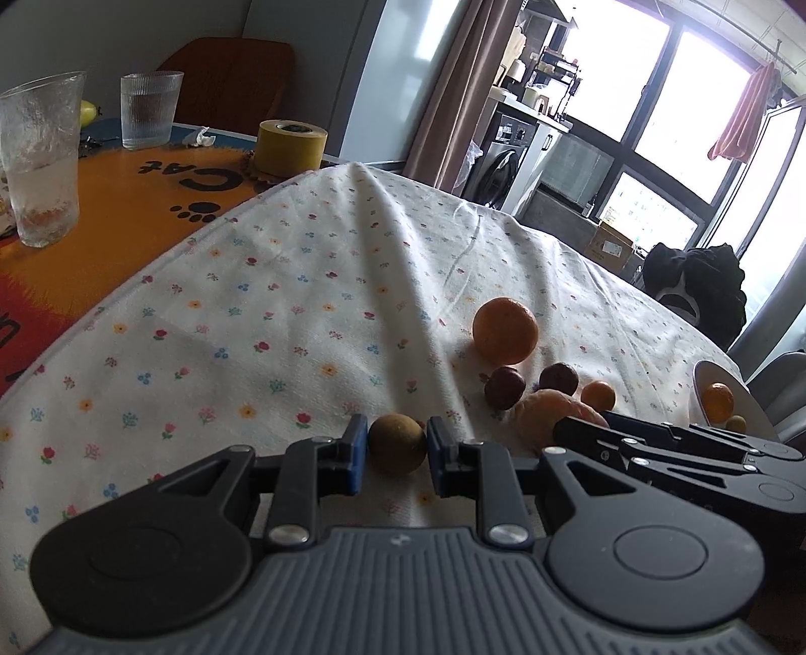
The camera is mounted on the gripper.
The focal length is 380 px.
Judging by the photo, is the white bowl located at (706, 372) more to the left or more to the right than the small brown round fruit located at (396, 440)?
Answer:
Right
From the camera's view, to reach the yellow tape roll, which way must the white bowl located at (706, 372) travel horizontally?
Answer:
Left
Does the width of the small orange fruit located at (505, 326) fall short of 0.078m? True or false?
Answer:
True
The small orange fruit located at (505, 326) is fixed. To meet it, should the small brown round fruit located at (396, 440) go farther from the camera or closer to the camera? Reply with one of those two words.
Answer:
Farther
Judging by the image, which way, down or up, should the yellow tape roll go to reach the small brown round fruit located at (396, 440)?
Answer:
Down
